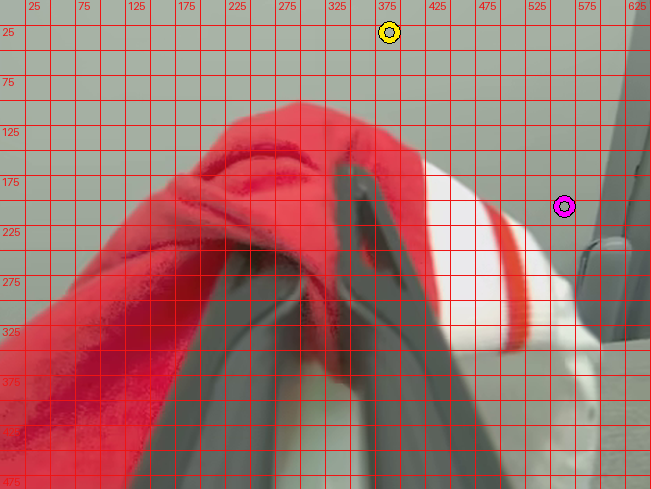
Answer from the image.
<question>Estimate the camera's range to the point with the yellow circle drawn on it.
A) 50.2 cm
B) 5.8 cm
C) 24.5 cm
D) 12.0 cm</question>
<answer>A) 50.2 cm</answer>
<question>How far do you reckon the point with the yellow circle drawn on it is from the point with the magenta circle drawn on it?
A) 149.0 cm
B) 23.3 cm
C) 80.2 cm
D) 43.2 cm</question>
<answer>B) 23.3 cm</answer>
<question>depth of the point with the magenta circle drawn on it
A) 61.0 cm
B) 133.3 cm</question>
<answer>A) 61.0 cm</answer>
